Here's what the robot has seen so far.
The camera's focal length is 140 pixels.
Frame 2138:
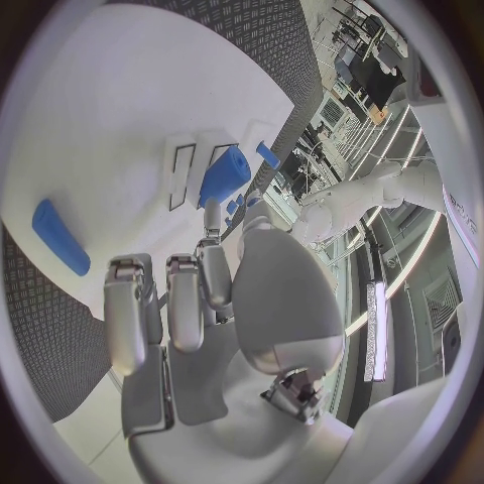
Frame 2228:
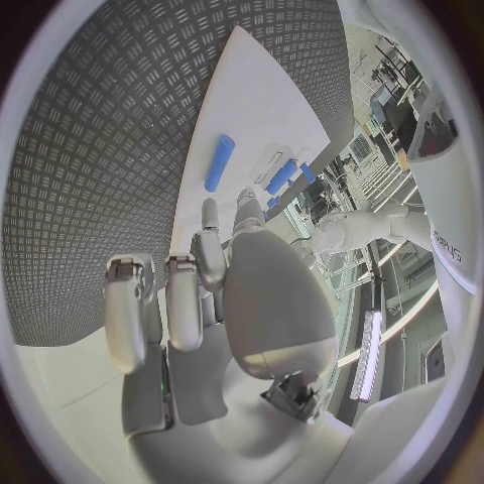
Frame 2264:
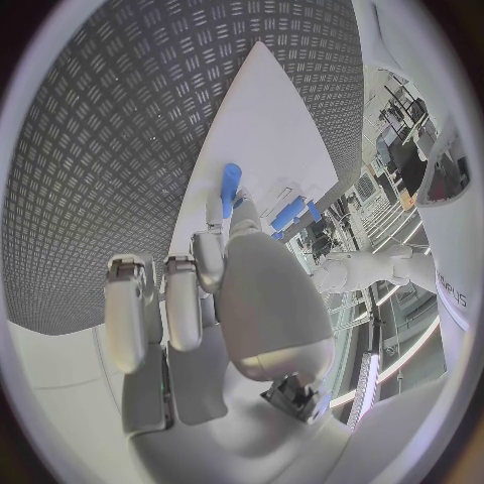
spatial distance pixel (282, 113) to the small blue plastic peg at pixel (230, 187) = 6.6 cm
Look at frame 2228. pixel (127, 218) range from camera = 11.1 cm
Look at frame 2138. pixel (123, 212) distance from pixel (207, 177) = 7.9 cm
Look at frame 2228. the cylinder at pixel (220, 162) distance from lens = 11.3 cm
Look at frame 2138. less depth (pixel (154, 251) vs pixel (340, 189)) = pixel (154, 251)
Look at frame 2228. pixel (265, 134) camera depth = 13.7 cm
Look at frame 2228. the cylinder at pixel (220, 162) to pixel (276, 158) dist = 9.8 cm
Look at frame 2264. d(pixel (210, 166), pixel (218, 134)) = 2.3 cm
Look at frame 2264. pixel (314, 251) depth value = 173.0 cm
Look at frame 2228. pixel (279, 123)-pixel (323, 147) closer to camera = pixel (279, 123)
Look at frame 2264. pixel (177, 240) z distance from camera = 16.1 cm
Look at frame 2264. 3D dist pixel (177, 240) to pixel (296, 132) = 16.5 cm
